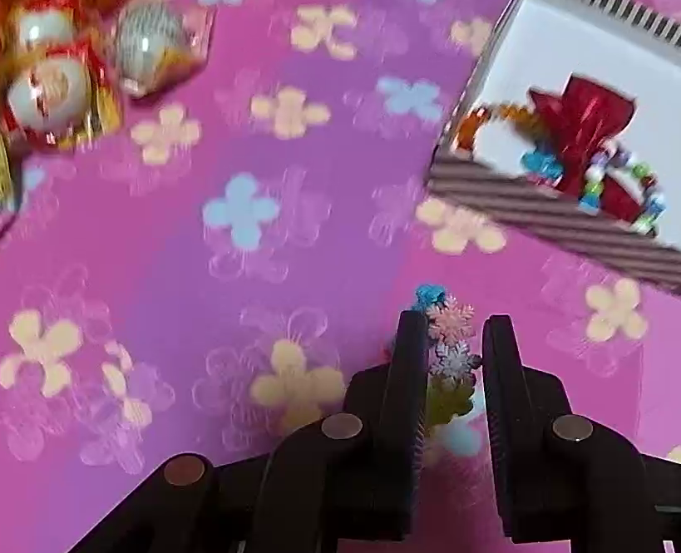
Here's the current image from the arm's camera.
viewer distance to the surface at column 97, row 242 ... 24 cm
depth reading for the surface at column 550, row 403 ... 8 cm
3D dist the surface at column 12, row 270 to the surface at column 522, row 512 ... 26 cm
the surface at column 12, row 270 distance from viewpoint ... 23 cm
